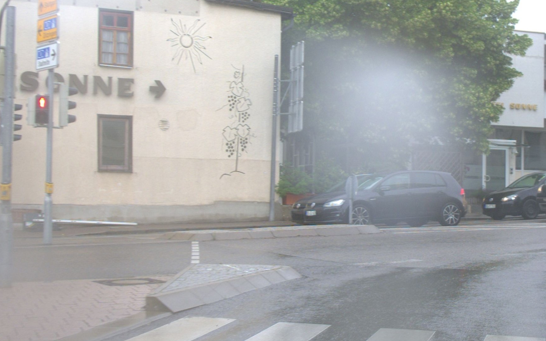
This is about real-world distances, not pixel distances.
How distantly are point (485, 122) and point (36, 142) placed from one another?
14.5m

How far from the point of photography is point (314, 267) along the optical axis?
15.4m

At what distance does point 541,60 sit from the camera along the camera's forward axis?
45.0m

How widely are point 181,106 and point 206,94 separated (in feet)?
2.89

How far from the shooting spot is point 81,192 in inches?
1202

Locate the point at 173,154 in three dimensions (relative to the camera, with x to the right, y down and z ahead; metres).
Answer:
(-2.94, -0.46, 31.78)

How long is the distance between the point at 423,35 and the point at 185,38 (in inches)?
311

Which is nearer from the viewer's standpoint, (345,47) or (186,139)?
(186,139)

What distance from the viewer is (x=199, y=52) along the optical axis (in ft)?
106

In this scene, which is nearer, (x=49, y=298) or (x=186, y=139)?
(x=49, y=298)

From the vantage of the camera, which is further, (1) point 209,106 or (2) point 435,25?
(2) point 435,25

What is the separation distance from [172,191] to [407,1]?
9.96 m

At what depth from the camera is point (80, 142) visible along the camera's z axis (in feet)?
100

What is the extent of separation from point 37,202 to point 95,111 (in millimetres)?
3052

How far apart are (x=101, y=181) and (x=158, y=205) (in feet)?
6.01

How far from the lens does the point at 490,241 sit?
20.5 metres

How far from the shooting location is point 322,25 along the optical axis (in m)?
34.6

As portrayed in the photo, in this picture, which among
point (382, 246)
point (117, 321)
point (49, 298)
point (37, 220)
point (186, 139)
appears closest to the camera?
point (117, 321)

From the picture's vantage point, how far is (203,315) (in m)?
10.3

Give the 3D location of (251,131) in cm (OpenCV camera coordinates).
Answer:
(-66, -118, 3285)

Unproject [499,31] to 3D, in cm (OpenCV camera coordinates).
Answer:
(761, -464, 3636)

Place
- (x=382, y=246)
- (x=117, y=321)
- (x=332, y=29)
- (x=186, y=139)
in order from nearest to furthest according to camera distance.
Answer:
(x=117, y=321) < (x=382, y=246) < (x=186, y=139) < (x=332, y=29)

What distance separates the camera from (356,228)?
74.3 feet
